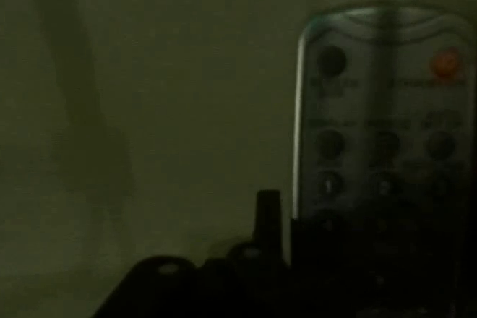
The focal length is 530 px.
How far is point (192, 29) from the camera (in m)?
0.15
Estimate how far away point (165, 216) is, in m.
0.20
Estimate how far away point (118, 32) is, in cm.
15.3
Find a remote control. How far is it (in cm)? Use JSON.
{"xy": [388, 60], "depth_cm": 13.2}
